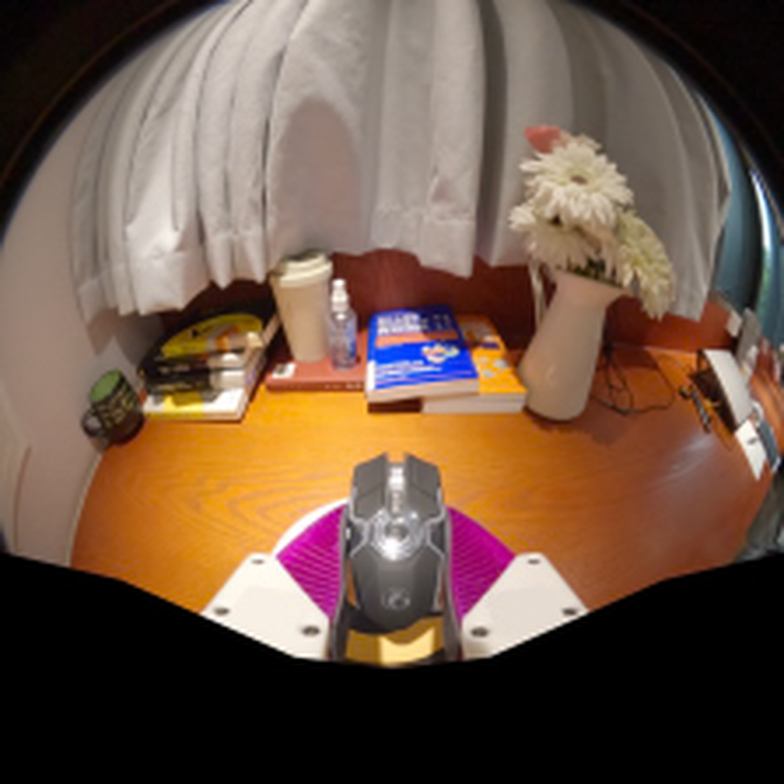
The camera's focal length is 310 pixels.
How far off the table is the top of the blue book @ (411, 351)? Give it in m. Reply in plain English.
The top of the blue book @ (411, 351) is 0.062 metres above the table.
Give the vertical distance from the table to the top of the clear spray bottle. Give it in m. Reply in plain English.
Measured up from the table, the highest point of the clear spray bottle is at 0.160 metres.
